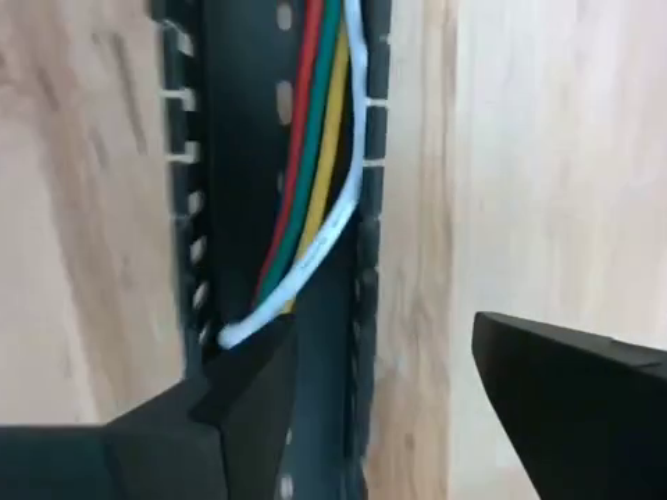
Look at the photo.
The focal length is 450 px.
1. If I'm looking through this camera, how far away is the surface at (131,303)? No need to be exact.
16 centimeters
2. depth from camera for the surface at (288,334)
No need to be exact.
9 centimeters
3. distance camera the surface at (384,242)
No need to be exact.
16 centimeters
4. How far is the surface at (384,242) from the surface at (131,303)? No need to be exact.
9 centimeters
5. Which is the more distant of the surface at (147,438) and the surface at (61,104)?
The surface at (61,104)
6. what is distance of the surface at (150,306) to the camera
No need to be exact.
16 centimeters
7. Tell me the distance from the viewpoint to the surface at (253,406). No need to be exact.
7 centimeters
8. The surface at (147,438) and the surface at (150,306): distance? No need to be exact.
12 centimeters
